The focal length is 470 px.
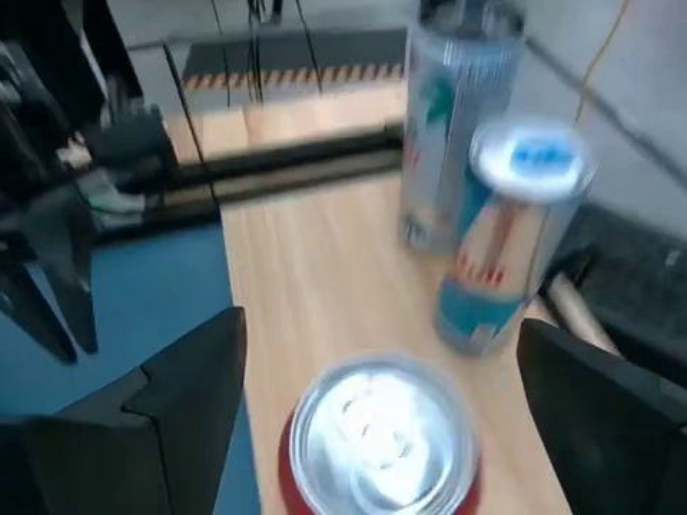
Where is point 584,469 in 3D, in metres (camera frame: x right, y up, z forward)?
(0.042, -0.037, 0.080)

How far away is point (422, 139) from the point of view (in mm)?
261

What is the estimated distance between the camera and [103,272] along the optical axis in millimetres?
396

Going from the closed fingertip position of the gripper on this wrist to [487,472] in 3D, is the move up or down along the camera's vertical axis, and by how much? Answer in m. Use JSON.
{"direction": "down", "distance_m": 0.094}

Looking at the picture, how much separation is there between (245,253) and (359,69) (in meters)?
1.96

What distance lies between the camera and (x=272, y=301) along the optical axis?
317 millimetres

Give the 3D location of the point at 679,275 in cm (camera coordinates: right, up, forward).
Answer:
(52.1, -2.8, 70.8)

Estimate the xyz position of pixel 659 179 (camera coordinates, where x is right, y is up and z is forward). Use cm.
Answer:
(116.4, 28.8, 168.8)

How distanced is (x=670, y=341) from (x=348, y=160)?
0.53m

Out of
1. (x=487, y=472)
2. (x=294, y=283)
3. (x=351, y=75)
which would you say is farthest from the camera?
(x=351, y=75)

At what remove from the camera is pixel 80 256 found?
0.26 metres

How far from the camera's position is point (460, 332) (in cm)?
27.1

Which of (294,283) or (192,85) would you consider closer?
(294,283)

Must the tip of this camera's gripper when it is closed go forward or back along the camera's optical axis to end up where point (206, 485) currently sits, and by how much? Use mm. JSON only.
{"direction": "back", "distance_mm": 27}

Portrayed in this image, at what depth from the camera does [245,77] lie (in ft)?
6.94

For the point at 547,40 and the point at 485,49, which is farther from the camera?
the point at 547,40

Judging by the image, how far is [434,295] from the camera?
0.31m

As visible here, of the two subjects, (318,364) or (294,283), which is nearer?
(318,364)

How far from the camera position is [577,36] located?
7.925ft

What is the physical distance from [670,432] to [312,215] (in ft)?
1.04

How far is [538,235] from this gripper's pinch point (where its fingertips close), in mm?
121

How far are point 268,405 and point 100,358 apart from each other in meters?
0.15

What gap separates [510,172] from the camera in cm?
19.3

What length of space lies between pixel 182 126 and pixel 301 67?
1763 mm

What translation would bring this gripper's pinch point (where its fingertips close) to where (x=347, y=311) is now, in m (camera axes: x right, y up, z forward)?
(-0.009, -0.017, 0.200)

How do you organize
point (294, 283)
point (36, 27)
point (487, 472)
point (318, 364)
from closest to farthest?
point (487, 472) → point (318, 364) → point (294, 283) → point (36, 27)

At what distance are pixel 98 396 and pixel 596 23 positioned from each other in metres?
3.10
